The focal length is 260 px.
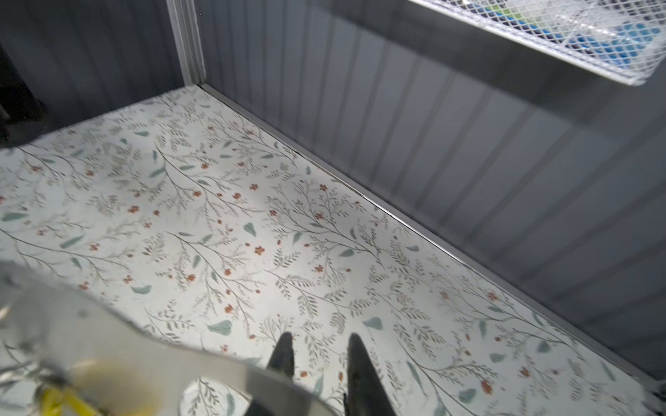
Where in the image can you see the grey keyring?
(96, 336)

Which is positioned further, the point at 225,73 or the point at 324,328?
the point at 225,73

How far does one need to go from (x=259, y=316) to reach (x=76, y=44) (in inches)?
25.81

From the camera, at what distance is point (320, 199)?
1.797 ft

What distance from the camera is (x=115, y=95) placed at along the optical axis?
0.624 meters

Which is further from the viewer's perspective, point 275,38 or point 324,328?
point 275,38

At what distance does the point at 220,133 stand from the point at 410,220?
0.478 metres

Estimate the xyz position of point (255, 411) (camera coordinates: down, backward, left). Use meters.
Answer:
(0.045, -0.063, 0.019)

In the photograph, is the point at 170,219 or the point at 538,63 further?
the point at 170,219

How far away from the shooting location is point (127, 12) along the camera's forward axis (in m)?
0.562

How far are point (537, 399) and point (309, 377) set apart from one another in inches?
12.98

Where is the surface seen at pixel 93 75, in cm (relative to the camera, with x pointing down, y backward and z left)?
(-28.6, -56.9, 55.3)

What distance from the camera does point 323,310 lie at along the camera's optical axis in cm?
41.1

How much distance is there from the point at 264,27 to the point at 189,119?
0.273 metres

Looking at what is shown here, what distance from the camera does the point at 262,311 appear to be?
393 millimetres

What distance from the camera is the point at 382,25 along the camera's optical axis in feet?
1.367

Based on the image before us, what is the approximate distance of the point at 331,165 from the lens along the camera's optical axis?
0.656 metres

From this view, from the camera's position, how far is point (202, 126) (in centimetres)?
62.0
